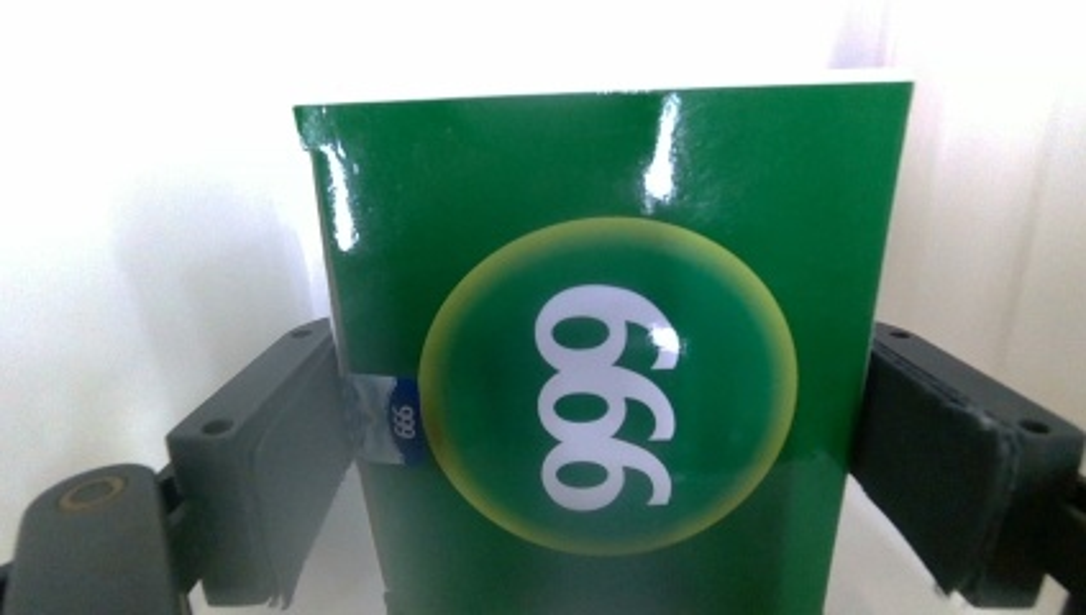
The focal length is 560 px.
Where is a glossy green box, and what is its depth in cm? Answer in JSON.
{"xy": [605, 249], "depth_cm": 7.1}
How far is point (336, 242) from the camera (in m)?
0.074
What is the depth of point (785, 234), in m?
0.070
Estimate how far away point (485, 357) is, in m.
0.077
